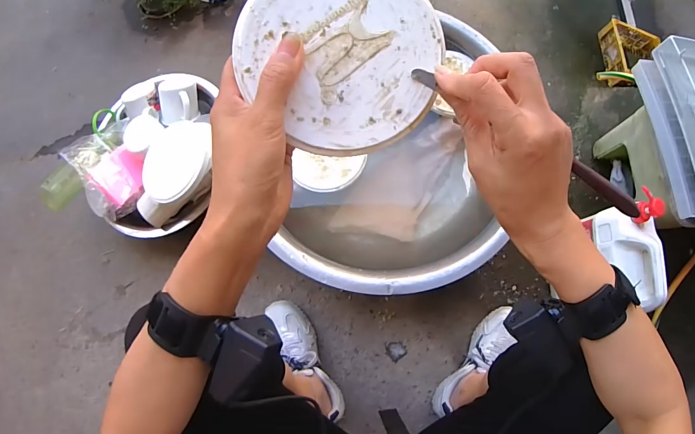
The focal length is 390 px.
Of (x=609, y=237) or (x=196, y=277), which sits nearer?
(x=196, y=277)

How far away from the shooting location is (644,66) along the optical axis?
19.52 inches

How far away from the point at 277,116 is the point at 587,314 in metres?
0.249

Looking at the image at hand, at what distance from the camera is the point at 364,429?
0.678 meters

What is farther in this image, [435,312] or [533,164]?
[435,312]

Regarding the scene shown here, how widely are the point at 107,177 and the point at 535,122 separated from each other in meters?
0.693

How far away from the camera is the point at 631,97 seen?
0.781m

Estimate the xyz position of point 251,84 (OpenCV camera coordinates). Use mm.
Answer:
(-63, -86, 238)

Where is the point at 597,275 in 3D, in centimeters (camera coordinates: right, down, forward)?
(17.6, 4.2, 23.4)

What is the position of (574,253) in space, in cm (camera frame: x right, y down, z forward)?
(15.7, 2.5, 23.7)

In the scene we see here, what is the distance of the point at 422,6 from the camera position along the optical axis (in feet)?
0.804

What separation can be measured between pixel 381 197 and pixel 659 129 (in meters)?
0.528

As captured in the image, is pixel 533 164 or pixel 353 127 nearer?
pixel 533 164

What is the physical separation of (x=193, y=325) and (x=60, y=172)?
1.878 ft

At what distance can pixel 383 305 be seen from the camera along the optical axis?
2.397 ft

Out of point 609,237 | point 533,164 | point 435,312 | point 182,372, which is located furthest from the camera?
point 435,312

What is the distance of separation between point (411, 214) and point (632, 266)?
409 mm

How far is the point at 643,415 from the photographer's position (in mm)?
214

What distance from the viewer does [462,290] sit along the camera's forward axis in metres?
0.728

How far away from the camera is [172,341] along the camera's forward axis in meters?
0.232

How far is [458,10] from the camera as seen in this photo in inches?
34.93

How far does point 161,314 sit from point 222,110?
140 mm

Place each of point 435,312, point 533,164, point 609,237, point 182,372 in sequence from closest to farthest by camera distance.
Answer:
point 533,164
point 182,372
point 609,237
point 435,312
